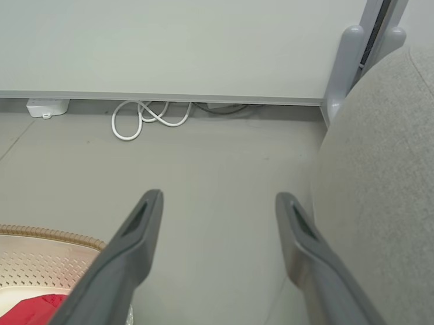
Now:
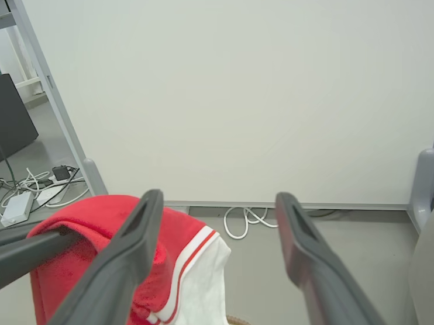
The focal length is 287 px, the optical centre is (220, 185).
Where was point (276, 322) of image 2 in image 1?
[163, 234]
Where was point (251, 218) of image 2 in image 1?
[146, 115]
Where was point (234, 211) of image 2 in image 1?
[126, 108]
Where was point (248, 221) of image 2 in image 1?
[142, 119]
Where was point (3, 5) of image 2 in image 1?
out of view
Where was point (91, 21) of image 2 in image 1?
out of view
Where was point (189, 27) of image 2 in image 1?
out of view
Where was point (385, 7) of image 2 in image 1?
out of view
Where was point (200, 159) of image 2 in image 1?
[62, 26]
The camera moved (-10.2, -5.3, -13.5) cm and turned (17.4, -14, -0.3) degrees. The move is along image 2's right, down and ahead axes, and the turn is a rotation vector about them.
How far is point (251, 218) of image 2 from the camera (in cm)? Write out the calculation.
In image 1: (146, 115)
Lens distortion: small
With the camera's turn undone = (146, 115) rotated by (-17.4, 14, 0.3) degrees = (219, 205)
Parallax in x = 219 − 251 = -32 px
Pixels from centre = 219 − 220 = -1 px
Depth = (focal length × move right − pixels from centre × move ahead) / parallax = (287 × (-10.2) − (-1) × (-13.5)) / (-32) = (-2927.4 − 13.5) / (-32) = -2940.9 / (-32) = 91.9 cm
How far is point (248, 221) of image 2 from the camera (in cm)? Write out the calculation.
In image 1: (142, 119)
Lens distortion: small
With the camera's turn undone = (142, 119) rotated by (-17.4, 14, 0.3) degrees = (215, 208)
Parallax in x = 215 − 248 = -33 px
Pixels from centre = 215 − 220 = -5 px
Depth = (focal length × move right − pixels from centre × move ahead) / parallax = (287 × (-10.2) − (-5) × (-13.5)) / (-33) = (-2927.4 − 67.5) / (-33) = -2994.9 / (-33) = 90.8 cm
